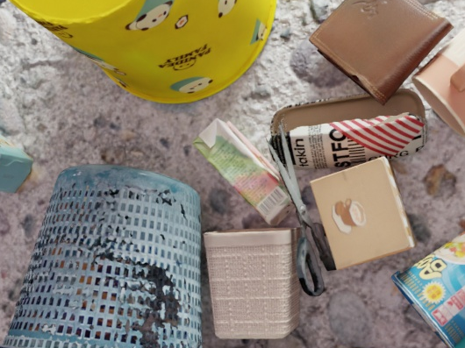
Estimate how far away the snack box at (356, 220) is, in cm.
81.4
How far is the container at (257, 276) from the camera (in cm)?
85.0
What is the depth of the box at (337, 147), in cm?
83.7
